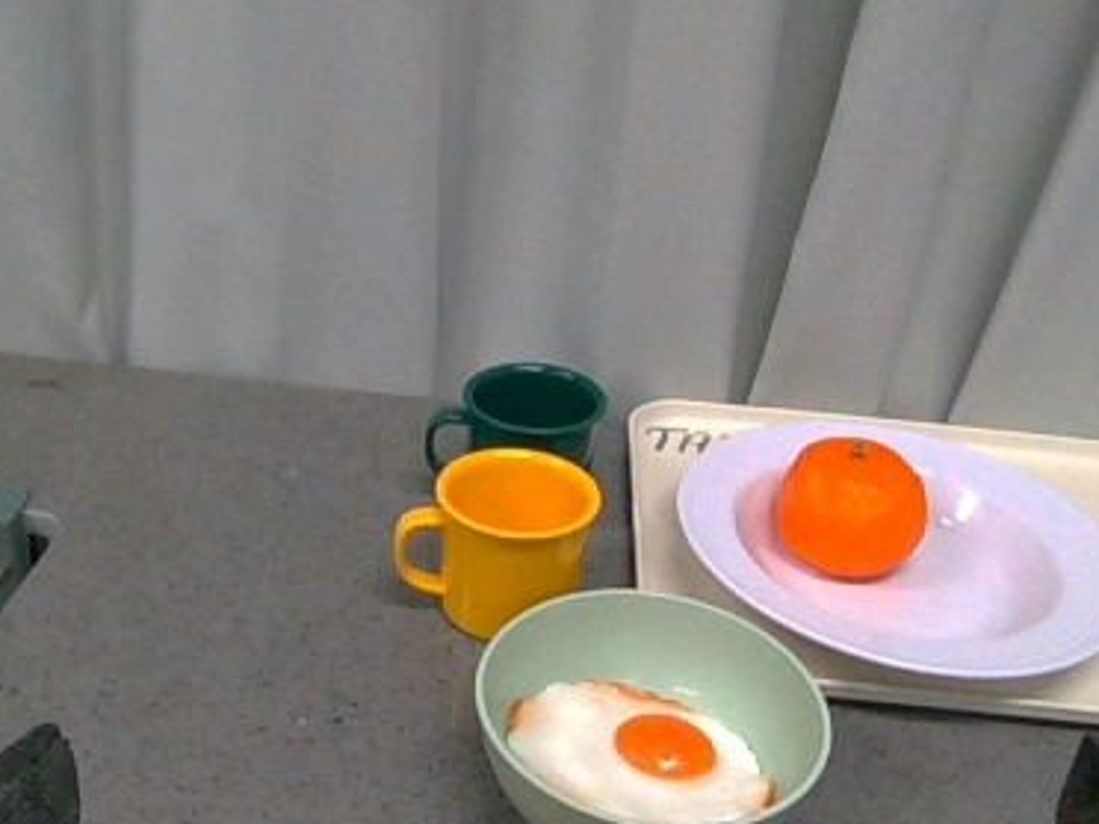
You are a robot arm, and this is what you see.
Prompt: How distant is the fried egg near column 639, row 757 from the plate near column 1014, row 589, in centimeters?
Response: 27.2 centimeters.

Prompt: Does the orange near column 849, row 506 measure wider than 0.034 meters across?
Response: Yes.

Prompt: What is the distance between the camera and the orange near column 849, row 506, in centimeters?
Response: 57.6 centimeters.

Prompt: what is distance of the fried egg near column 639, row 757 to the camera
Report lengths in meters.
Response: 0.459 meters.

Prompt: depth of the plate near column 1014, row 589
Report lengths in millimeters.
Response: 608 millimeters.

